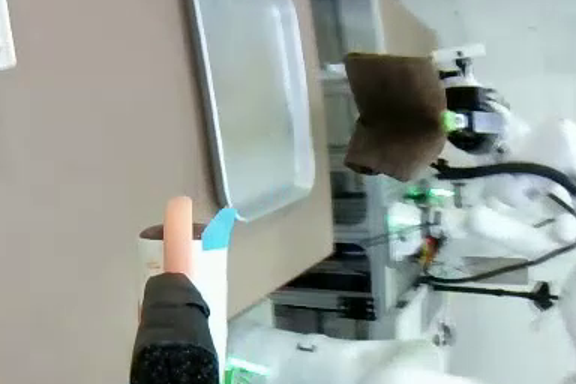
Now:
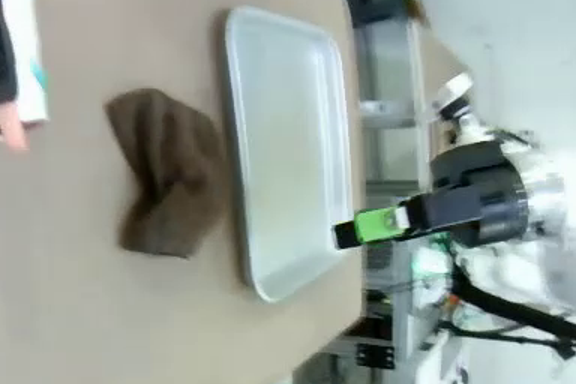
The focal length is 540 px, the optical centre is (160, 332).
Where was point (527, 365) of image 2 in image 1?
[507, 318]
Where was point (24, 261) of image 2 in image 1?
[28, 167]
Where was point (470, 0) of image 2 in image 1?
out of view
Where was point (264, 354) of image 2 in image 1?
[241, 271]
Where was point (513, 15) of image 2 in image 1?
out of view
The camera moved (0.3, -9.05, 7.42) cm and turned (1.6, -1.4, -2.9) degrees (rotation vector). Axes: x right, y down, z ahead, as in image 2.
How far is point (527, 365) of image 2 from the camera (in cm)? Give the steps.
Same point in image 1: (507, 318)
Lens distortion: too large to triangulate
Depth ≈ 336.3 cm
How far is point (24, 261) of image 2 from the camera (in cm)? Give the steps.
Same point in image 1: (28, 167)
Lens distortion: too large to triangulate
Depth ≈ 41.5 cm
